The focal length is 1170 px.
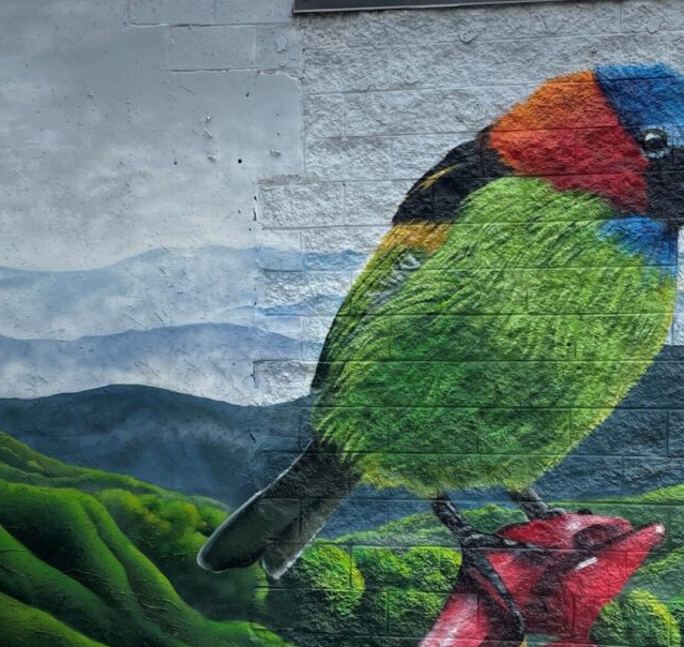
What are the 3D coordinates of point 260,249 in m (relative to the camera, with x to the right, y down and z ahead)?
(-0.37, -0.34, 5.42)

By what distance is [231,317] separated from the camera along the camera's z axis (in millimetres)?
5431

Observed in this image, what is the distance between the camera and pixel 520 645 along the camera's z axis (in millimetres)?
5026

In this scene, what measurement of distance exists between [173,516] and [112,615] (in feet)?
1.79

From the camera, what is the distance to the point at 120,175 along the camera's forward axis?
5.60m

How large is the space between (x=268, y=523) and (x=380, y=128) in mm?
1871

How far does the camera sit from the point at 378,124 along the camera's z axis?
5333 millimetres

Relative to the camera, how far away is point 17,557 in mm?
5627

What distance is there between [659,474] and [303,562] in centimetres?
163

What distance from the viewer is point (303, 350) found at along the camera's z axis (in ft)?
17.5

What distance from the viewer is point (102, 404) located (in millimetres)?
5553

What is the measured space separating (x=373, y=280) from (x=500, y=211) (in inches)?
25.6

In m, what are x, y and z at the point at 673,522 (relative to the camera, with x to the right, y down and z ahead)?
(1.42, 0.85, 4.95)

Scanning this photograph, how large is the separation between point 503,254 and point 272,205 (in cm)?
110

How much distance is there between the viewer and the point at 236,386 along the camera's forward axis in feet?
17.7

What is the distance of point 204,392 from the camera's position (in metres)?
5.44

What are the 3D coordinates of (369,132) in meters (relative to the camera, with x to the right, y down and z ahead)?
(0.13, -0.87, 5.34)

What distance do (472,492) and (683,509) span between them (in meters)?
0.91
